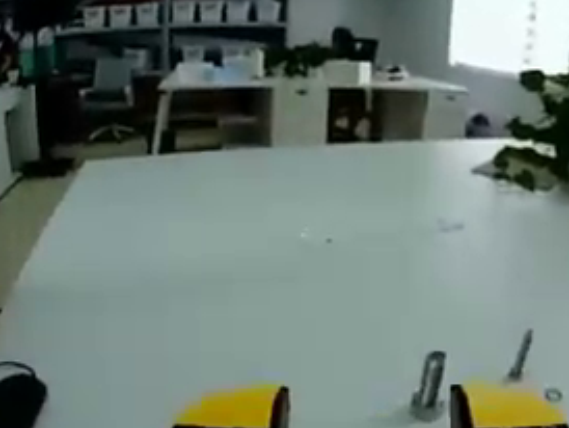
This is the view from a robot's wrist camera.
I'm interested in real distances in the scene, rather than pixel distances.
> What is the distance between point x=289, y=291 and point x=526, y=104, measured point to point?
around 3.47 meters
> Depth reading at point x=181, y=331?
around 0.48 meters
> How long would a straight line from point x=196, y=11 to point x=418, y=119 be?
around 3.34 meters
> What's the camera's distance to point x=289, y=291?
around 0.56 meters
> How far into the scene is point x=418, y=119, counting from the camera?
around 3.48 meters
